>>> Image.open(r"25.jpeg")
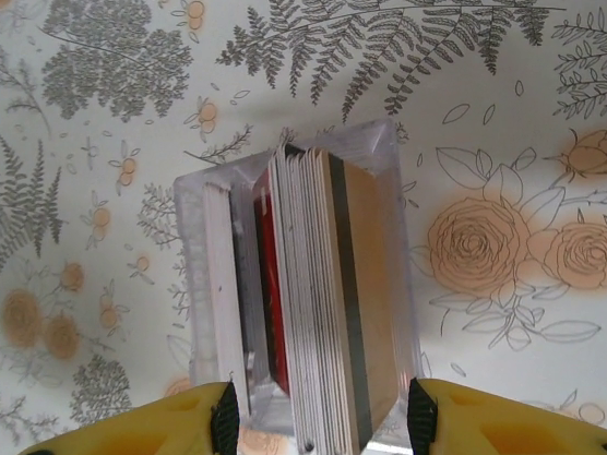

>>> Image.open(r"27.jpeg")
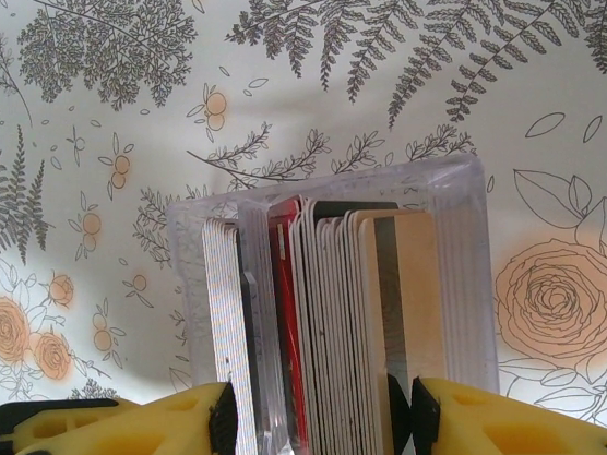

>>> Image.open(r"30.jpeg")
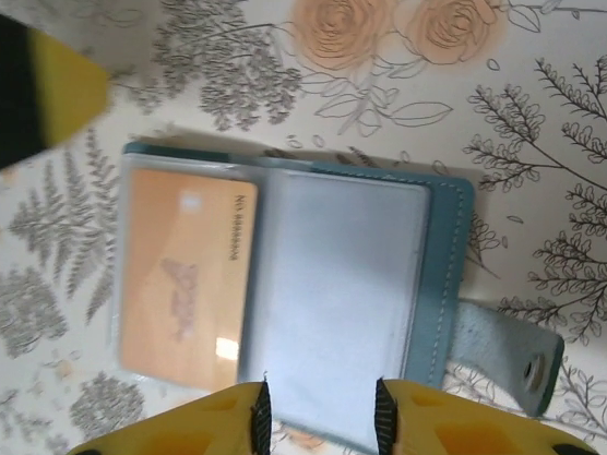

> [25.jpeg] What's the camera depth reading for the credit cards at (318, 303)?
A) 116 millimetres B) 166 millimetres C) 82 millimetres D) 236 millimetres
A
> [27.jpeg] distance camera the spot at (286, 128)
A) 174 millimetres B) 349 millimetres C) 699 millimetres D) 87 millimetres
A
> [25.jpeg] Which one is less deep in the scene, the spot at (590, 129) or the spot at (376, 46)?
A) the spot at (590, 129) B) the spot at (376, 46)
A
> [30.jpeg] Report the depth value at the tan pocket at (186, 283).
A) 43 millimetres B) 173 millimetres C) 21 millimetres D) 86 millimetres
B
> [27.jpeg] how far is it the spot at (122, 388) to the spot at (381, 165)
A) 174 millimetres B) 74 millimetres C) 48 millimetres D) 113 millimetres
A
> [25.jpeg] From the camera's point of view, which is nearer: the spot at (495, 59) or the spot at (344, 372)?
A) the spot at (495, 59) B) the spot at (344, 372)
B
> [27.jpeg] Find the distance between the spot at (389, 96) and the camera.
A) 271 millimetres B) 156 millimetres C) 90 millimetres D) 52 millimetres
B
